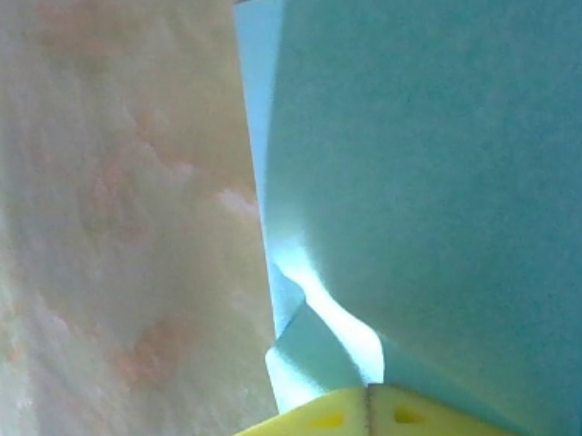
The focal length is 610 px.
The camera sees the point at (x=329, y=250) at a depth of 3in.
The point at (x=421, y=411) has a depth from the camera of 3in.
From where the picture was taken, the point at (x=225, y=48) is about 4in away.
The camera sees the point at (x=65, y=48) at a depth of 6in.
The point at (x=348, y=2) lies at roughly 3in from the camera.
